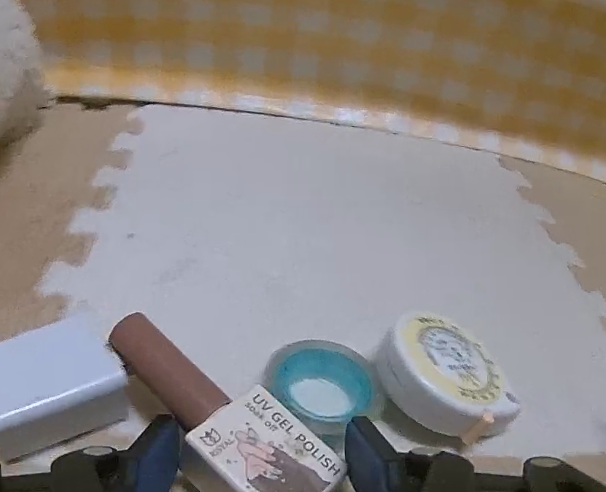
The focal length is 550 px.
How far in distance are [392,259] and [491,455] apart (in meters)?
0.119

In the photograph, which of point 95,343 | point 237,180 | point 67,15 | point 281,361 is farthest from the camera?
point 67,15

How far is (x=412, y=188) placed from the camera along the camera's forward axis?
1.153 feet

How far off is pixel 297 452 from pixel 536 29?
0.349 metres

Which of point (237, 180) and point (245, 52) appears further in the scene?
point (245, 52)

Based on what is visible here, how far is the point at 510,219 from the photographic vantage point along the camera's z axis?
343 mm

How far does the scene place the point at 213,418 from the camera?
150mm

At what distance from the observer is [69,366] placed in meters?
0.158

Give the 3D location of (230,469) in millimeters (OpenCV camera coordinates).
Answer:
(-20, 62, 140)

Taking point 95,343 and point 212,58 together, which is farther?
point 212,58

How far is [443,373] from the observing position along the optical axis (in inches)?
7.21

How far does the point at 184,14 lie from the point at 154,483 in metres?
0.338

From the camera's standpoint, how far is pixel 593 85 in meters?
0.388

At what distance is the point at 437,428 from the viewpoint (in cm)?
18.0

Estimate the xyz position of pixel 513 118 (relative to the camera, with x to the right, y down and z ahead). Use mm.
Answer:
(176, -108, 422)

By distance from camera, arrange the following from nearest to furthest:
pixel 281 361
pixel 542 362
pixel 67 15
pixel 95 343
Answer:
pixel 95 343 < pixel 281 361 < pixel 542 362 < pixel 67 15

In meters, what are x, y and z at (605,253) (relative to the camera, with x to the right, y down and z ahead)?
(0.210, 0.000, 0.337)

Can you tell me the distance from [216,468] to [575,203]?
0.359 metres

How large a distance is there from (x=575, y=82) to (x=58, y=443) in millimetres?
428

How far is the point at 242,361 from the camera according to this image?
0.676ft

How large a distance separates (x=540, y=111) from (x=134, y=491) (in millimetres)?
426

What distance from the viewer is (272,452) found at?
149 mm
